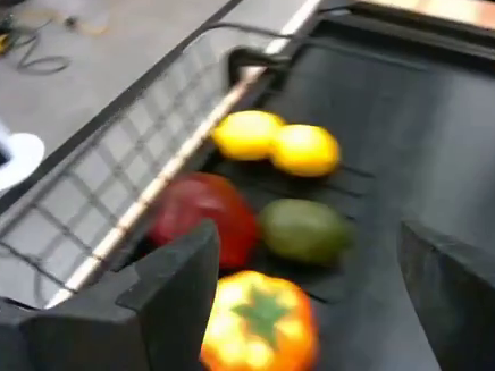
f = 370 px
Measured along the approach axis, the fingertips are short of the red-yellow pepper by 92 millimeters.
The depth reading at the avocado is 299 millimeters.
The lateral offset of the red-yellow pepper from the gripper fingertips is 28 millimeters left.
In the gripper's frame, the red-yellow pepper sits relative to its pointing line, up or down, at 119 millimeters down.
